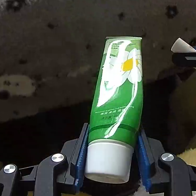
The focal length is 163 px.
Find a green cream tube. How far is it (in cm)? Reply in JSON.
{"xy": [119, 88], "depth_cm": 12.1}
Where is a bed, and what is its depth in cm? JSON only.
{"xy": [34, 9], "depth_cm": 17.3}
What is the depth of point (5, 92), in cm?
21.8
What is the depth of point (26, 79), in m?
0.222
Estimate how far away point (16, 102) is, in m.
0.244
